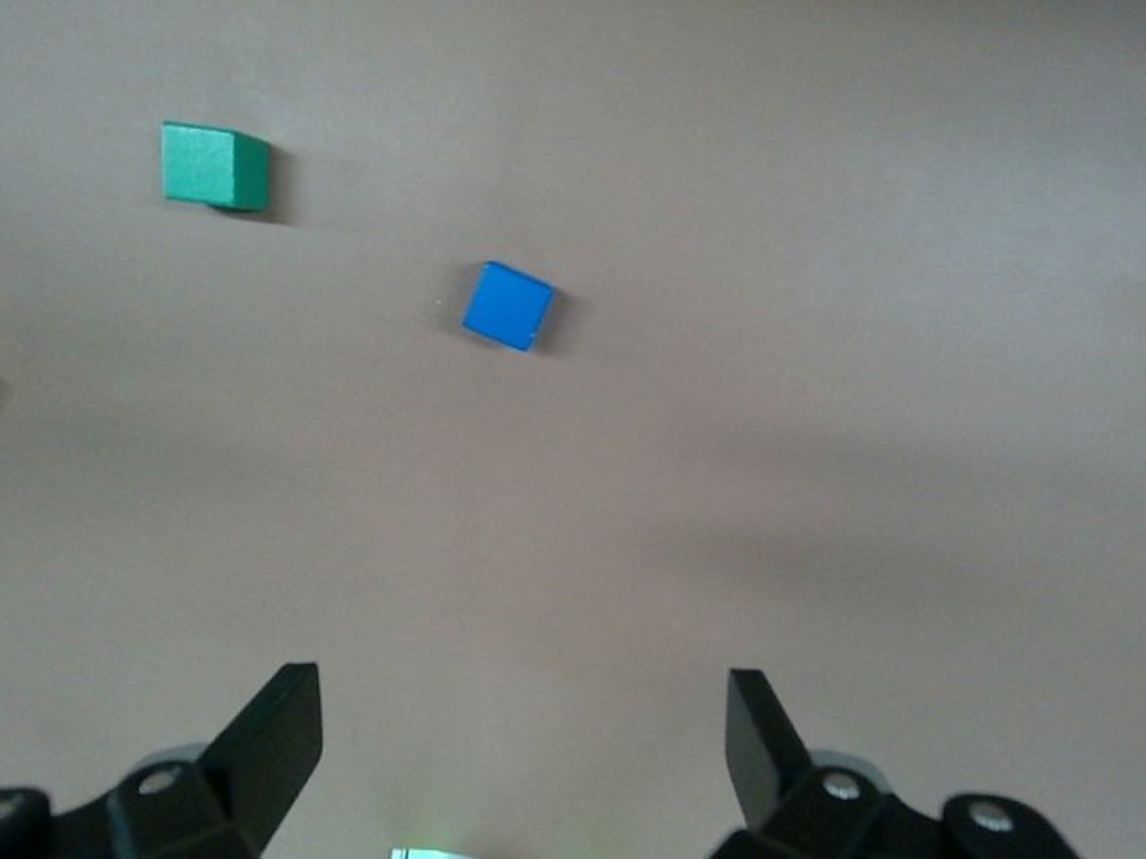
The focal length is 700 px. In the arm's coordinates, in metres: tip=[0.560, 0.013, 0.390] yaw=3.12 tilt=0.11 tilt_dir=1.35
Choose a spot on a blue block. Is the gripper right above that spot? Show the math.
Blue block: pixel (511, 299)
Going straight down, the gripper lands at: (569, 394)
Error right in the picture ≈ -0.039 m
Error up in the picture ≈ 0.076 m
Picture right, in the arm's axes = (cos(yaw), sin(yaw)) = (cos(3.12), sin(3.12)) = (-1.000, 0.022)
Picture up, in the arm's axes = (-sin(yaw), cos(yaw)) = (-0.022, -1.000)
Move = error right * picture right + error up * picture up = -0.039 * (-1.000, 0.022) + 0.076 * (-0.022, -1.000) = (0.037, -0.077) m
New position = tip + move = (0.560, 0.013) + (0.037, -0.077) = (0.597, -0.064) m
Distance to move = sqrt(0.037^2 + (-0.077)^2) = 0.085 m
Lined up (within 0.02 m)? 0.085 >= 0.02, so no
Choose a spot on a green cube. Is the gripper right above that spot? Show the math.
Green cube: pixel (212, 165)
Going straight down, the gripper lands at: (569, 394)
Error right in the picture ≈ -0.236 m
Error up in the picture ≈ 0.169 m
Picture right, in the arm's axes = (cos(yaw), sin(yaw)) = (cos(3.12), sin(3.12)) = (-1.000, 0.022)
Picture up, in the arm's axes = (-sin(yaw), cos(yaw)) = (-0.022, -1.000)
Move = error right * picture right + error up * picture up = -0.236 * (-1.000, 0.022) + 0.169 * (-0.022, -1.000) = (0.232, -0.174) m
New position = tip + move = (0.560, 0.013) + (0.232, -0.174) = (0.792, -0.161) m
Distance to move = sqrt(0.232^2 + (-0.174)^2) = 0.290 m
Lined up (within 0.02 m)? 0.290 >= 0.02, so no
